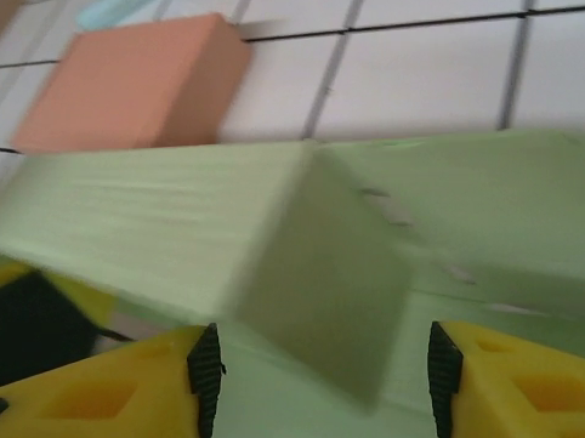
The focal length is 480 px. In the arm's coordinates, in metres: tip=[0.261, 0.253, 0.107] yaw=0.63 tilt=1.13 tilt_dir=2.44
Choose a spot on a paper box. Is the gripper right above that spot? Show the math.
Paper box: pixel (331, 277)
Spot straight below the gripper: (323, 349)
Error right in the image ≈ 0.001 m
Error up in the image ≈ 0.015 m
Image right, in the arm's axes = (cos(yaw), sin(yaw)) = (cos(0.63), sin(0.63)) = (0.808, 0.589)
Image up, in the arm's axes = (-sin(yaw), cos(yaw)) = (-0.589, 0.808)
Move = error right × image right + error up × image up = 0.001 × (0.808, 0.589) + 0.015 × (-0.589, 0.808) = (-0.008, 0.013) m
New position = tip + move = (0.261, 0.253) + (-0.008, 0.013) = (0.253, 0.266) m
Distance to move = √((-0.008)² + 0.013²) = 0.015 m
Lined up (within 0.02 m)? 0.015 < 0.02, so yes
